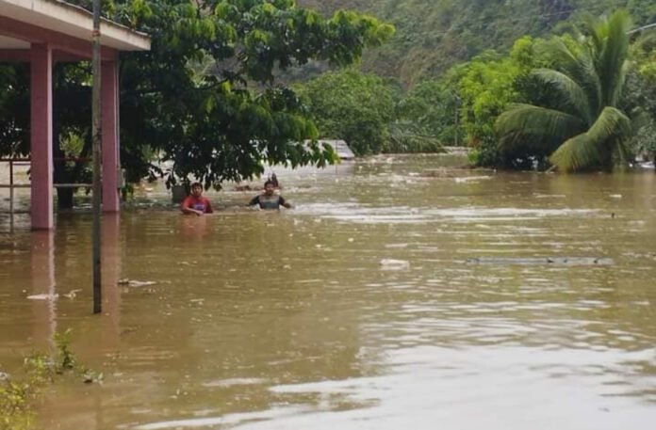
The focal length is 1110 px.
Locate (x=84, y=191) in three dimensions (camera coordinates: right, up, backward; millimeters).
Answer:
(-6281, 607, -28531)

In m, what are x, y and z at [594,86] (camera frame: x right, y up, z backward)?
(10.29, 4.99, -42.75)

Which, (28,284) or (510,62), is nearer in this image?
(28,284)

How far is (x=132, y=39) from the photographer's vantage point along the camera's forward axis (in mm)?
18891

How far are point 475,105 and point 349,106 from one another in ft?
38.1

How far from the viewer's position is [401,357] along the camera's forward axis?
286 inches

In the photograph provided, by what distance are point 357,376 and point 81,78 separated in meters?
18.0

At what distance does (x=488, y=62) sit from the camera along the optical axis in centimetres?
6719

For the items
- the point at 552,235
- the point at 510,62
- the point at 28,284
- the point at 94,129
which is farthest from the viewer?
the point at 510,62

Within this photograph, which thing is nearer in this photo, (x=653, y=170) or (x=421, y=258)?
(x=421, y=258)

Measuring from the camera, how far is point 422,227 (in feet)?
56.5

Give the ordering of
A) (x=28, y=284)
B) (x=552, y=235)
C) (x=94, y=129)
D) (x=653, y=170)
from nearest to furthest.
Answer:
(x=94, y=129), (x=28, y=284), (x=552, y=235), (x=653, y=170)

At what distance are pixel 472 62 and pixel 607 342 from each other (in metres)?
58.6

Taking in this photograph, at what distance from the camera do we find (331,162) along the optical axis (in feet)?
76.9

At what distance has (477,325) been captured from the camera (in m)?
8.38

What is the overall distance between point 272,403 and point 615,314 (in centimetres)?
385

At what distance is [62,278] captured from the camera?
439 inches

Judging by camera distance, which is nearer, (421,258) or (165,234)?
(421,258)

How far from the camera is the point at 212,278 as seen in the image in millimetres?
11117

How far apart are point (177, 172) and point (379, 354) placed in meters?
16.5

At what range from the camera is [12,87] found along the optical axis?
73.1 ft

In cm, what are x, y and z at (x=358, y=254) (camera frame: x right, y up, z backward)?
(37, -48, -1330)

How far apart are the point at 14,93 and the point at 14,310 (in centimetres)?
1361
